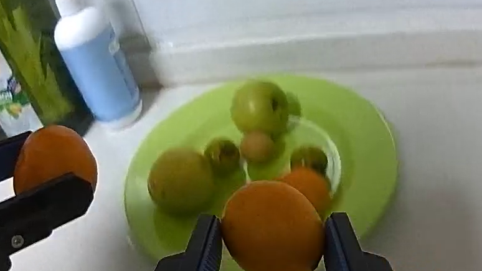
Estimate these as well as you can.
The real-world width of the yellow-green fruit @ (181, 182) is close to 4.9 cm.
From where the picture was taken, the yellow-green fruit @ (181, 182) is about 26.3 cm away.
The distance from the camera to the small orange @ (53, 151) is 13.7 cm.
